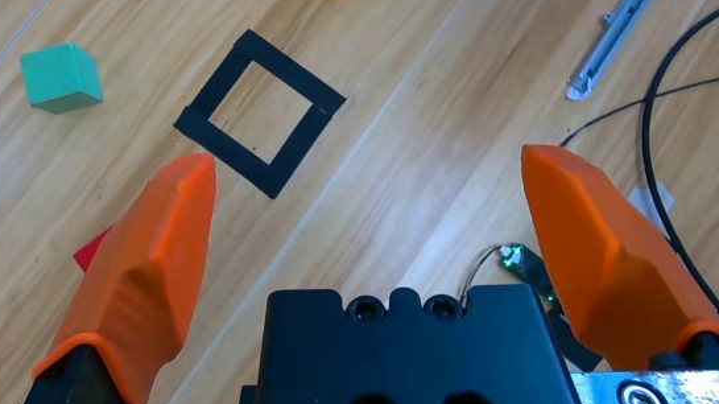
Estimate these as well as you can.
How far should the jaws open to grab the green cube in cm? Format: JSON Answer: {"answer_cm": 5.4}
Quick one: depth of the green cube in cm? Format: JSON Answer: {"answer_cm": 38.7}
